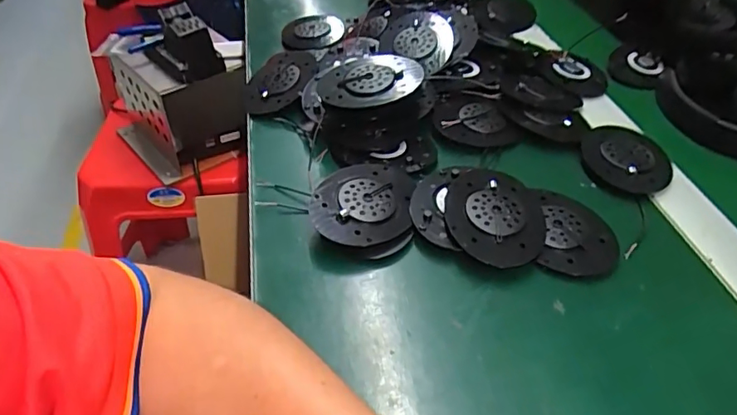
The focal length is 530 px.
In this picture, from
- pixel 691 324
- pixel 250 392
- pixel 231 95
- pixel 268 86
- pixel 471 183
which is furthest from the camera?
pixel 231 95

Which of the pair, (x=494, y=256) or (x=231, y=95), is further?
(x=231, y=95)

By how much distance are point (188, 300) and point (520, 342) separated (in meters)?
0.188

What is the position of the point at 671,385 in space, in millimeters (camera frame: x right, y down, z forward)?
(165, 97, 289)

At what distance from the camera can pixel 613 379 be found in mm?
293

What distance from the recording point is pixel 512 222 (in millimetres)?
359

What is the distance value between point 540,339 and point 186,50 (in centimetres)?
65.5

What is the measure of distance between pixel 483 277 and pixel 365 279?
0.076 m

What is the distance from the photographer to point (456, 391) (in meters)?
0.292

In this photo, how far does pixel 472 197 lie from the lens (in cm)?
37.2

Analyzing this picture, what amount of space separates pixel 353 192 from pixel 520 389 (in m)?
0.166

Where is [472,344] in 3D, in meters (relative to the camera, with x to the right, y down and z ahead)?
(0.061, 0.081, 0.310)

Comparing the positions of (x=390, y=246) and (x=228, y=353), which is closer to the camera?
(x=228, y=353)

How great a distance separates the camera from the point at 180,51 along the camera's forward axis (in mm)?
768

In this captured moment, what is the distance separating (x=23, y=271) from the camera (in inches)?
8.49

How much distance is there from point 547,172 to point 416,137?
0.108 meters

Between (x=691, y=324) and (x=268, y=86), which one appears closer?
(x=691, y=324)

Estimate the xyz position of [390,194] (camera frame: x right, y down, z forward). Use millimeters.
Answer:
(16, -9, 380)

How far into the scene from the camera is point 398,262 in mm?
355

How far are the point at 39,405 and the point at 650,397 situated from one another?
29.1 cm

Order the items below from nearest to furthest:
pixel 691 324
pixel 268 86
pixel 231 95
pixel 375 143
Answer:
pixel 691 324, pixel 375 143, pixel 268 86, pixel 231 95

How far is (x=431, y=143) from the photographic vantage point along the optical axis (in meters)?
0.440

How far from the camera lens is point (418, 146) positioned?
17.04 inches
